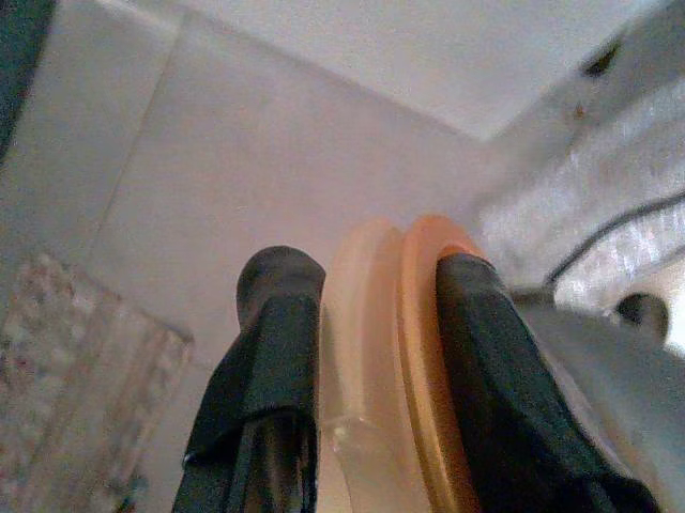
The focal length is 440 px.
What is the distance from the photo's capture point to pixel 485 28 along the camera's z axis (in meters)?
0.32

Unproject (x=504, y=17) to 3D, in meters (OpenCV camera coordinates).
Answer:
(0.107, -0.162, 0.293)

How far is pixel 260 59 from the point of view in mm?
652

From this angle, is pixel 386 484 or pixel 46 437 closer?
pixel 386 484

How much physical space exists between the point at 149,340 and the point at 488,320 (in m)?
0.79

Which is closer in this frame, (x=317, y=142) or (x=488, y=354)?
(x=488, y=354)

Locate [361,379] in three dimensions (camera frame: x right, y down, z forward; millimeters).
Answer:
(2, 19, 66)

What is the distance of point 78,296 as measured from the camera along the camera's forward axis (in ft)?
2.48

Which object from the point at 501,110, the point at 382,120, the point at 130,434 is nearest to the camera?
the point at 501,110

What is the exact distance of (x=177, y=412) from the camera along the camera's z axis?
0.77m

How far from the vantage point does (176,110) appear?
68.5 centimetres

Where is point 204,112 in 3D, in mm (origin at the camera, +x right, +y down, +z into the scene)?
(-221, -224, 677)

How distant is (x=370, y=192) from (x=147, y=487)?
67.7 cm

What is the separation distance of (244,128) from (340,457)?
66.3 cm

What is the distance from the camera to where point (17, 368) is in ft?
2.55

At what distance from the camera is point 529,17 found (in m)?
0.28

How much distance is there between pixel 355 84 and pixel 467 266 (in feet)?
1.98

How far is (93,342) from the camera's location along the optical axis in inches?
30.11

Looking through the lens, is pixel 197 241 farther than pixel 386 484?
Yes

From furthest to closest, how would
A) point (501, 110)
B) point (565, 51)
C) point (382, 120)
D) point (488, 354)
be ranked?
point (382, 120), point (501, 110), point (565, 51), point (488, 354)

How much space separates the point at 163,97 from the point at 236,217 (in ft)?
0.73

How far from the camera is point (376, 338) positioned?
72 mm

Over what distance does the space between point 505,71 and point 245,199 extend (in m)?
0.44
